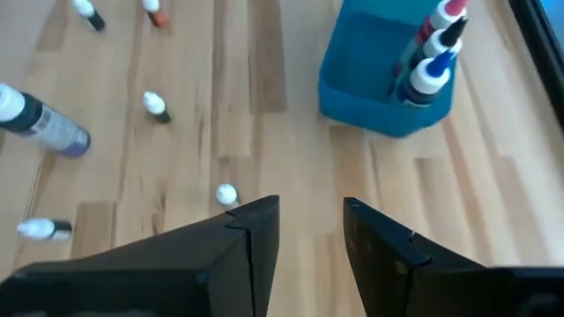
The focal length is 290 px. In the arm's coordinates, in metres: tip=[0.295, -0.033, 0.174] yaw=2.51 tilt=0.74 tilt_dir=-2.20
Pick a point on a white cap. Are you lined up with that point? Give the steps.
White cap: at (12, 101)
Going straight down, the gripper lands at: (298, 249)
Offset right in the image ≈ -0.227 m
Offset up in the image ≈ 0.102 m
Image right, in the arm's axes = (cos(yaw), sin(yaw)) = (cos(2.51), sin(2.51)) = (-0.807, 0.590)
Image up, in the arm's axes = (-sin(yaw), cos(yaw)) = (-0.590, -0.807)
Move = offset right * image right + offset up * image up = -0.227 * (-0.807, 0.590) + 0.102 * (-0.590, -0.807) = (0.123, -0.216) m
New position = tip + move = (0.295, -0.033) + (0.123, -0.216) = (0.418, -0.249) m
Distance to move = sqrt(0.123^2 + (-0.216)^2) = 0.249 m
Lined up (within 0.02 m)? 0.249 >= 0.02, so no
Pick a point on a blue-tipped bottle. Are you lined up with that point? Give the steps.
Blue-tipped bottle: at (418, 91)
Going straight down, the gripper lands at: (298, 249)
Offset right in the image ≈ 0.101 m
Offset up in the image ≈ 0.124 m
Image right, in the arm's axes = (cos(yaw), sin(yaw)) = (cos(2.51), sin(2.51)) = (-0.807, 0.590)
Image up, in the arm's axes = (-sin(yaw), cos(yaw)) = (-0.590, -0.807)
Move = offset right * image right + offset up * image up = 0.101 * (-0.807, 0.590) + 0.124 * (-0.590, -0.807) = (-0.155, -0.040) m
New position = tip + move = (0.295, -0.033) + (-0.155, -0.040) = (0.140, -0.073) m
Distance to move = sqrt((-0.155)^2 + (-0.040)^2) = 0.160 m
Lined up (within 0.02 m)? 0.160 >= 0.02, so no
